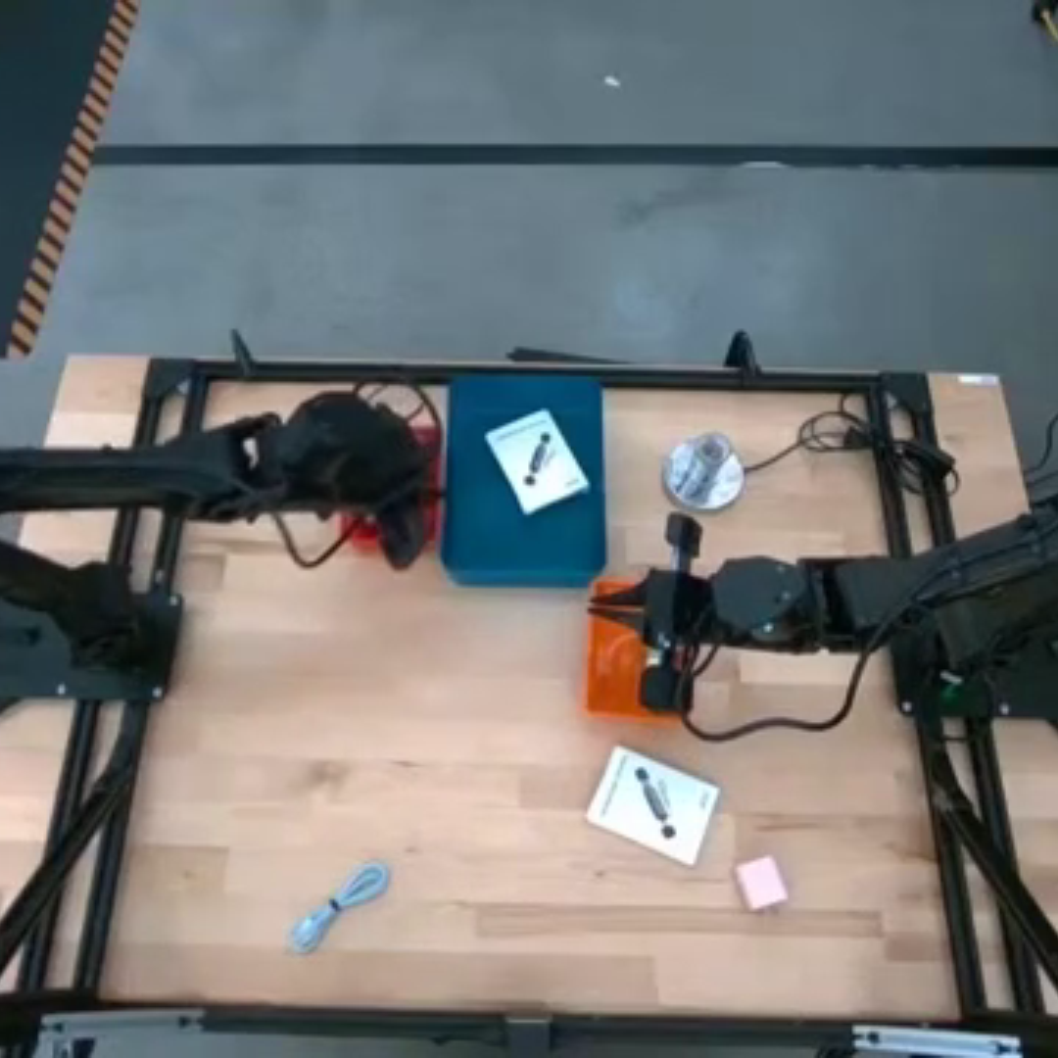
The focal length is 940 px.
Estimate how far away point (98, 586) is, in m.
0.913
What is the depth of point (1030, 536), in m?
0.714
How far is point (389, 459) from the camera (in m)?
0.866
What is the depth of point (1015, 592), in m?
0.861
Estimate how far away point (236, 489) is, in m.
0.784
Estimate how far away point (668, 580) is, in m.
0.814
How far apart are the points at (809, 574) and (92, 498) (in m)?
0.595
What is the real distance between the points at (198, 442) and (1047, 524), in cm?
67.9
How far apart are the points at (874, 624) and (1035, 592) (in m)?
0.179
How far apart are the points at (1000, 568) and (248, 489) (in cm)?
60.8
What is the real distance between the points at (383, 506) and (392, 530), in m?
0.032
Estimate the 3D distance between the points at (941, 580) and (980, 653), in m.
0.186
